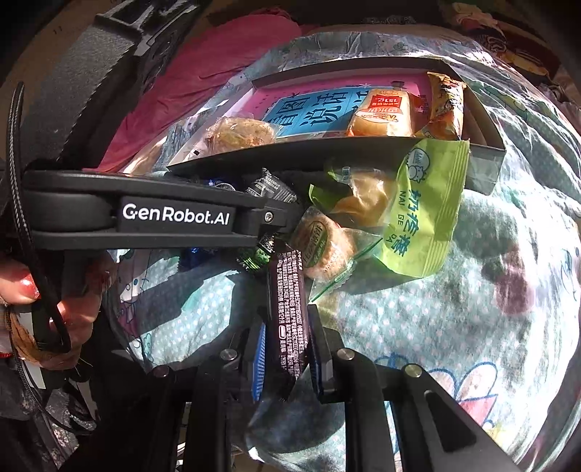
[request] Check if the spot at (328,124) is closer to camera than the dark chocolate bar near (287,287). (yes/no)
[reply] no
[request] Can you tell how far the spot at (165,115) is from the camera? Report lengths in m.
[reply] Somewhere near 0.482 m.
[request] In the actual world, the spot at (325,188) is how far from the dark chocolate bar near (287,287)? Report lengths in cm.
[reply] Around 6.5 cm.
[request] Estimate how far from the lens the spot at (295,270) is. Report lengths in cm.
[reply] Somewhere near 11.3 cm.
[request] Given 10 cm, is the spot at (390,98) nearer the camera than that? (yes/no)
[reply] no
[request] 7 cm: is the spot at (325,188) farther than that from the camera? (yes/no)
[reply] yes
